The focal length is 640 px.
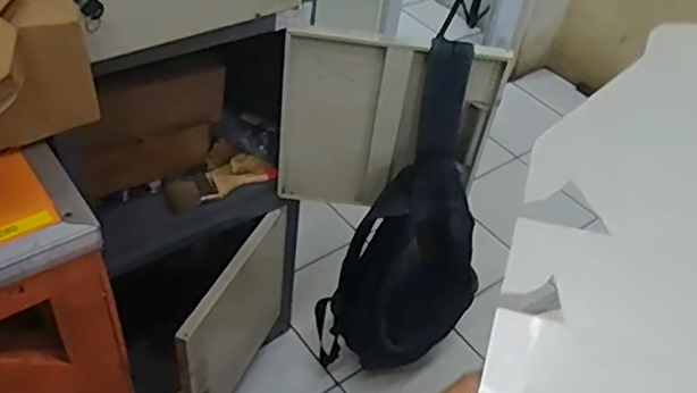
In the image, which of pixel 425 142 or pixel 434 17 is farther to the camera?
pixel 434 17

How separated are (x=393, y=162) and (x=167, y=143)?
366 millimetres

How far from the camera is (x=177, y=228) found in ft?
3.266

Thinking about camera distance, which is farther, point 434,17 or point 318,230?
point 434,17

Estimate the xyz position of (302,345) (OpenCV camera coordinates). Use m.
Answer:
(-0.094, 0.305, 1.303)

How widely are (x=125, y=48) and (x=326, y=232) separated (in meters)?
0.718

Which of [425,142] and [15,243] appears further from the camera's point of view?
[425,142]

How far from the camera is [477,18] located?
80.95 inches

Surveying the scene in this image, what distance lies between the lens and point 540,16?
184.3 cm

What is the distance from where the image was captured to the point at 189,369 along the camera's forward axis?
0.928 meters

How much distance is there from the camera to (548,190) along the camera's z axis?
0.410 m

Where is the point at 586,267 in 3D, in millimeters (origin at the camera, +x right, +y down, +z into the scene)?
(167, 50, 447)

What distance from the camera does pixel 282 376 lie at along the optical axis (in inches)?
50.14

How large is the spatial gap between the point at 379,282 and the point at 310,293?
338 mm

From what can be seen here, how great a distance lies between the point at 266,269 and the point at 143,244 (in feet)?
0.667

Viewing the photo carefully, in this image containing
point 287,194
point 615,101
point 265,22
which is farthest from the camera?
point 287,194

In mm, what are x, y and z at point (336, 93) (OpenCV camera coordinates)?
(-18, -154, 959)

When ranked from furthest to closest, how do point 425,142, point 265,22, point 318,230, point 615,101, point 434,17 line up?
point 434,17
point 318,230
point 425,142
point 265,22
point 615,101

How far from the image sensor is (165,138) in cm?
102.1

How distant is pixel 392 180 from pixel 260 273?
0.877ft

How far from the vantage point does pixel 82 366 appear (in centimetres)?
51.8

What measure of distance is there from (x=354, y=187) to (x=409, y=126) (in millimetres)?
198

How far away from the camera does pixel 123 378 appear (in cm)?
56.0
